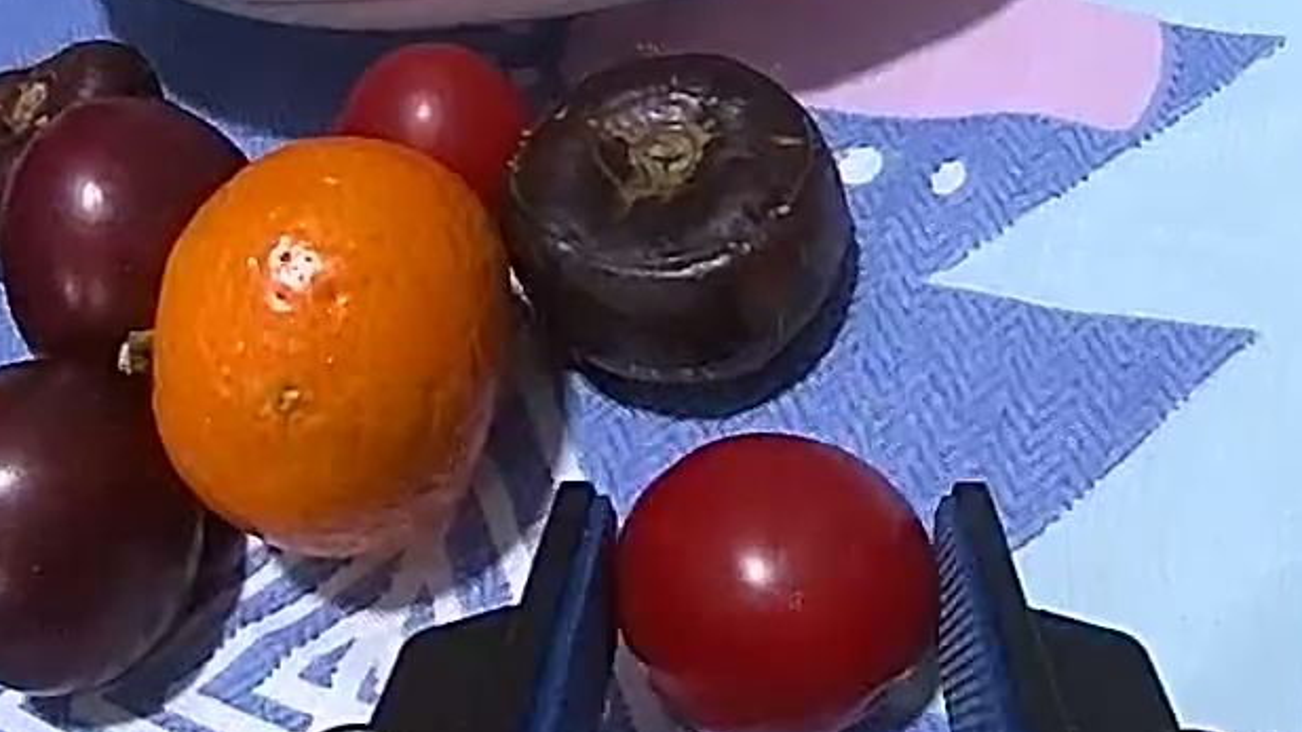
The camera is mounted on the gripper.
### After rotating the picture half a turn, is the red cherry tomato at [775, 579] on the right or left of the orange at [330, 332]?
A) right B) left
B)

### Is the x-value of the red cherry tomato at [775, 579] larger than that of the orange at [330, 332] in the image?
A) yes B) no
A)

